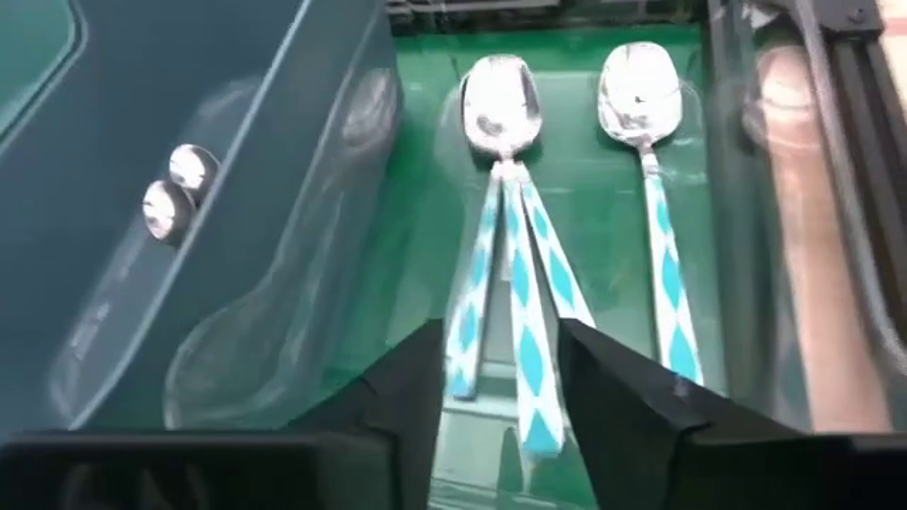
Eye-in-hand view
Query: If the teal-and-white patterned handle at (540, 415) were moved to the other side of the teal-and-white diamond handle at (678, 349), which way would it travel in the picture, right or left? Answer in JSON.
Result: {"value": "right"}
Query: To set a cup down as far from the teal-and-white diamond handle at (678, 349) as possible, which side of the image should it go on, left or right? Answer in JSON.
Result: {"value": "left"}
